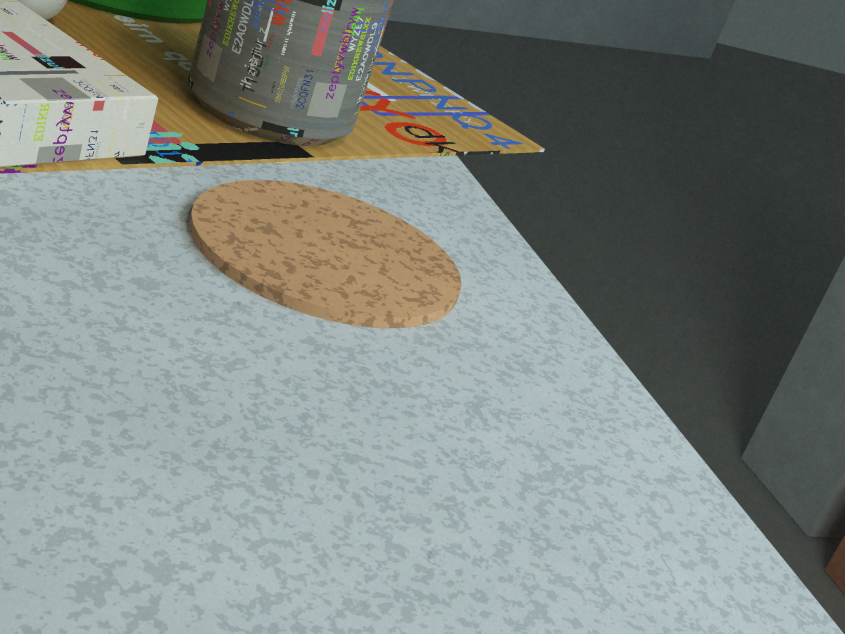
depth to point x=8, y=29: 455 mm
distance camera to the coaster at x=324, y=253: 426 mm
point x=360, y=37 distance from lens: 494 mm
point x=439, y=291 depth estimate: 428 mm
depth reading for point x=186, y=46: 576 mm
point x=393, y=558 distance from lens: 301 mm
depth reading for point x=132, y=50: 549 mm
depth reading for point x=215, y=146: 484 mm
